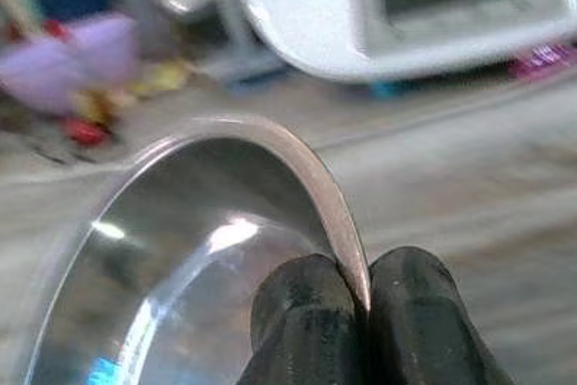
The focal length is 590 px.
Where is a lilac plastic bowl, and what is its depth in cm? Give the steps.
Position in the image: (42, 70)
Edges: (8, 92), (137, 41)
Apparent span = sqrt((137 - 8)**2 + (92 - 41)**2) = 139 px
Actual span ~ 12.1 cm
Distance from the camera = focal length * actual span / apparent span = 590 * 12.1 / 139 = 51.4 cm
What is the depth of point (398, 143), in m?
0.324
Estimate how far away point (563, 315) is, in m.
0.191
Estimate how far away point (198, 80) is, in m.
0.535
